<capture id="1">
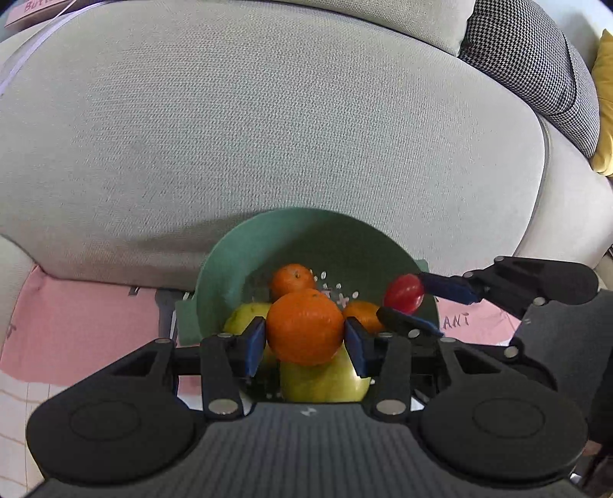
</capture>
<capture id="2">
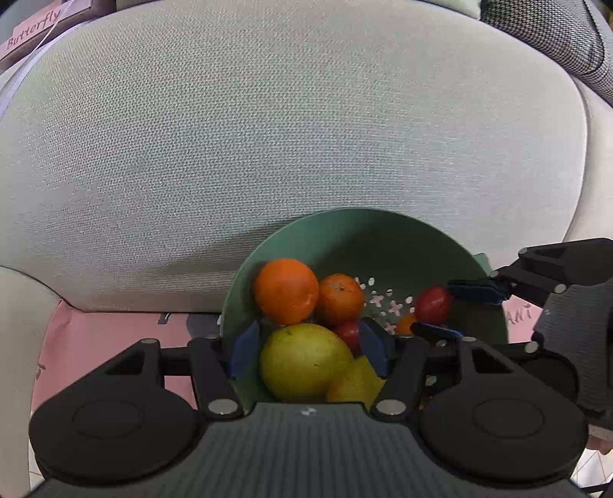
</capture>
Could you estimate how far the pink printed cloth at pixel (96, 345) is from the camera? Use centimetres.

approx. 22.8 centimeters

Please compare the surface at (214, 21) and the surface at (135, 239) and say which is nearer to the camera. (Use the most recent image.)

the surface at (214, 21)

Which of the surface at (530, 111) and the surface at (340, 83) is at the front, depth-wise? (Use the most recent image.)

the surface at (340, 83)

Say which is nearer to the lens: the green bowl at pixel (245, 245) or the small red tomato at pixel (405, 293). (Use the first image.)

the small red tomato

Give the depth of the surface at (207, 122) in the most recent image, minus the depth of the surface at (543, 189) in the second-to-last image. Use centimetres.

-18.6 centimeters

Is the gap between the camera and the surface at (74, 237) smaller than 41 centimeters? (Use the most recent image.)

yes

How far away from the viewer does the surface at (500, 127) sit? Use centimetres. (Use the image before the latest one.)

approx. 29.4 centimeters

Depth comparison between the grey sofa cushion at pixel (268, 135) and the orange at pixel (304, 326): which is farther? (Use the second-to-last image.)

the grey sofa cushion

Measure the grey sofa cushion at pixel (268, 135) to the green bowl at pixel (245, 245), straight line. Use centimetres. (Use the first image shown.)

approx. 10.2 centimeters

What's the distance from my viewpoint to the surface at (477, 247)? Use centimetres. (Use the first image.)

approx. 37.7 centimeters

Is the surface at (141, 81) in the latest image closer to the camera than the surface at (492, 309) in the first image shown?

yes

